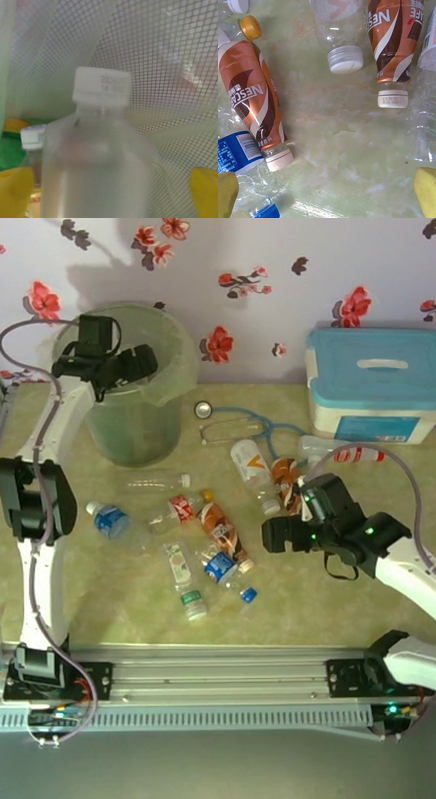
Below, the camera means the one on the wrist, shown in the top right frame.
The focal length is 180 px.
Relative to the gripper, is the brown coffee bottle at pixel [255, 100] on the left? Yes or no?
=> Yes
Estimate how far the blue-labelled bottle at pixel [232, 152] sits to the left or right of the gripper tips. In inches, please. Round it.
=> Left: 4 in
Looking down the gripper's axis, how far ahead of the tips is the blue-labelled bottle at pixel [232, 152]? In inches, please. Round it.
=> 4 in
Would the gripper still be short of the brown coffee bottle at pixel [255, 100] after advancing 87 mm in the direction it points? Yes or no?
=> Yes
